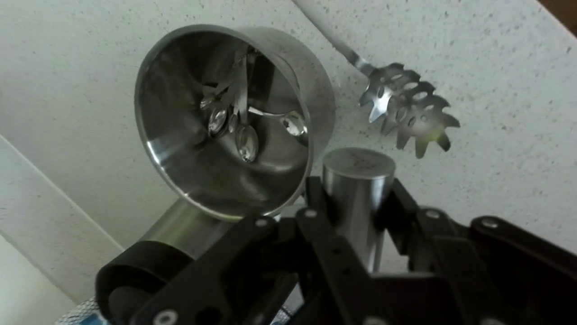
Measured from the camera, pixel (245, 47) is 12.2 in away.
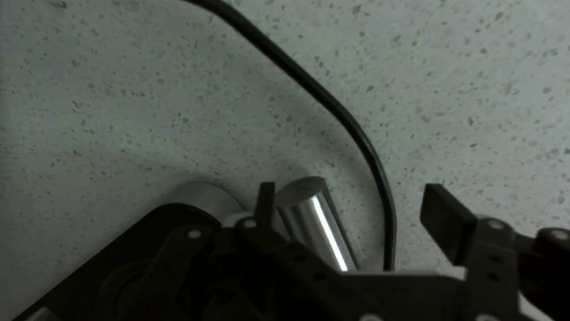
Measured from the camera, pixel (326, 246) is 7.4 in away.
